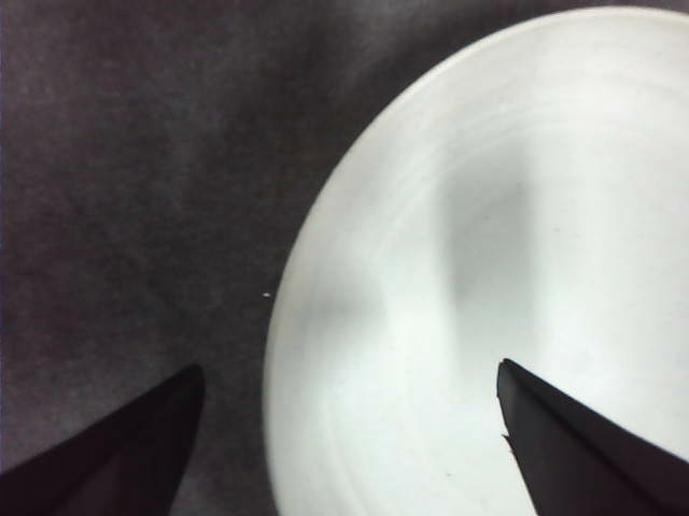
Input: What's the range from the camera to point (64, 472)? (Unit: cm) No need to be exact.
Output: 8
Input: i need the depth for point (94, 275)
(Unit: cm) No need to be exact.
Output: 13
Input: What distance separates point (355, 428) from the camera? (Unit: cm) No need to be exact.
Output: 14
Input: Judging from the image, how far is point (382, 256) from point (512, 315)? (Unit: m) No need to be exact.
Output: 0.05
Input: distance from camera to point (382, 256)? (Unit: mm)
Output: 136
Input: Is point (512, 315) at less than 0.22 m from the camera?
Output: yep
